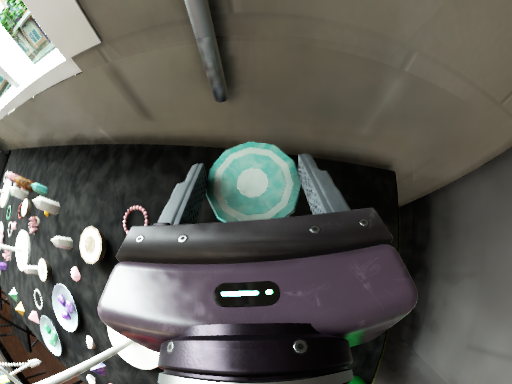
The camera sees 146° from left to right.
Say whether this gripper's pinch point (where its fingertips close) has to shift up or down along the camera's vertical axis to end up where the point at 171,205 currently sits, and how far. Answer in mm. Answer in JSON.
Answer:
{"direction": "down", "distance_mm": 27}

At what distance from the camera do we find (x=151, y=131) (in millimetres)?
397

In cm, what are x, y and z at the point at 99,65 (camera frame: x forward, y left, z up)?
(20.1, 24.6, 19.9)

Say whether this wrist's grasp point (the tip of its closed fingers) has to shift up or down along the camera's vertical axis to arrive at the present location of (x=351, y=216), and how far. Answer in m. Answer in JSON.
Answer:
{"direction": "down", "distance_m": 0.029}

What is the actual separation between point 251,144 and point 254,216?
0.063 meters

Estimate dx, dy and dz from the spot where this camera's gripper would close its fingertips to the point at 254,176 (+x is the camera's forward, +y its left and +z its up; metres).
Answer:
(-0.001, -0.002, -0.006)

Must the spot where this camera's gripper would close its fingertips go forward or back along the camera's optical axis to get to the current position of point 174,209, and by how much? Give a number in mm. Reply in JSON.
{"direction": "back", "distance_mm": 54}

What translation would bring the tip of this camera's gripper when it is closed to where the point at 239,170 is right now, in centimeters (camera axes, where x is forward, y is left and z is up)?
(0.2, 1.0, -0.1)

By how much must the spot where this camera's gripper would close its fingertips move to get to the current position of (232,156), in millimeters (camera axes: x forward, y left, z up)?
(6, 17, 12)

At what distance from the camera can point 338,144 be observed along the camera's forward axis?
35.7 cm

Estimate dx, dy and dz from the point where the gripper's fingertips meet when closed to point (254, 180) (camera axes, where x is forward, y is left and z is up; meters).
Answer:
(-0.002, -0.002, -0.010)

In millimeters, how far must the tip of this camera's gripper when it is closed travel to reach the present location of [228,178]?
21

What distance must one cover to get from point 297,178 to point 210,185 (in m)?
0.071

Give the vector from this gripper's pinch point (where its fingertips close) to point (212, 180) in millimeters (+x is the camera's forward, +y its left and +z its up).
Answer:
(1, 33, -9)

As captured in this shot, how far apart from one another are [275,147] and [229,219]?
0.237 feet

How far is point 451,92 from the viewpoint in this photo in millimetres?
157

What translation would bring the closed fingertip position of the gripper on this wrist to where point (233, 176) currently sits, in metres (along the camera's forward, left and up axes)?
(0.000, 0.015, -0.006)

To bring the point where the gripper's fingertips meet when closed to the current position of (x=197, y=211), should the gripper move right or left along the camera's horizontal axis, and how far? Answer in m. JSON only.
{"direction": "left", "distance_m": 0.037}

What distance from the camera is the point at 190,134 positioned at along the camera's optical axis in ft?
1.309

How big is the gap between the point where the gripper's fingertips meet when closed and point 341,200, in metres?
0.082
